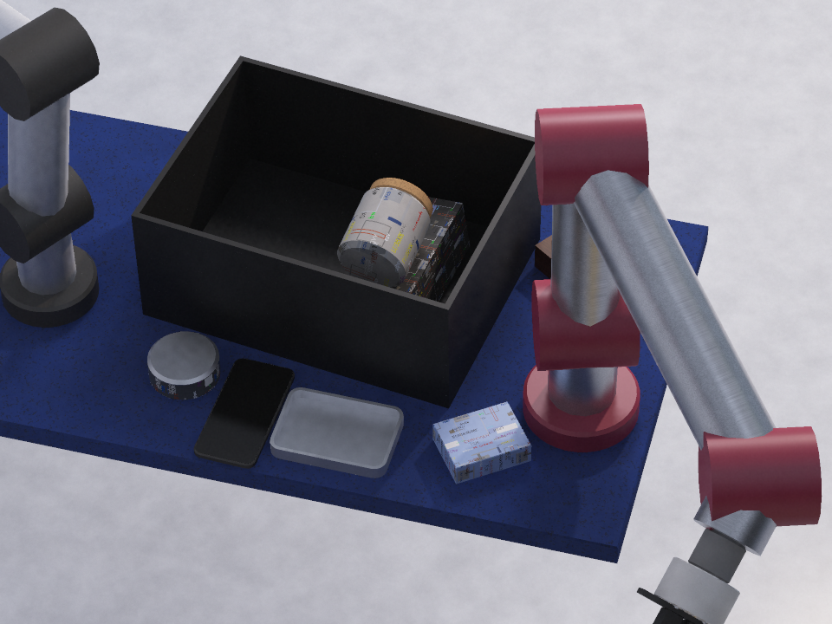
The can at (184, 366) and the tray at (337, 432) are 20 centimetres apart.
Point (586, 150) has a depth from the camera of 294 centimetres.
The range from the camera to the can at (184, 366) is 327 centimetres.
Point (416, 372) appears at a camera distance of 324 centimetres.
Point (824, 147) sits 457 centimetres from the camera.
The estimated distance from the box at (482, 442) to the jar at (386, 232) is 27 centimetres.
